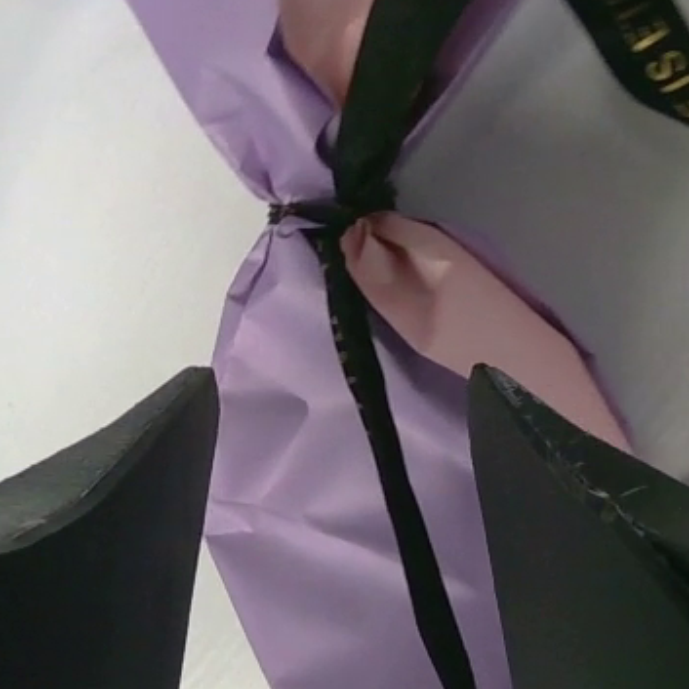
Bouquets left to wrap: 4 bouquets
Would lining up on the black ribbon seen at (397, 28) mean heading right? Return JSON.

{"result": true}

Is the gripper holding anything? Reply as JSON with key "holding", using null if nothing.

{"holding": null}

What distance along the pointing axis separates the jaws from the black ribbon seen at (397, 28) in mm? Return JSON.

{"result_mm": 87}

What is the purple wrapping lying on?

A white surface

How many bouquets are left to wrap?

There are 4 bouquets left to wrap.

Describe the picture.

Two dark gripper fingers are open over purple and pink wrapping tied with a black ribbon on a white surface.

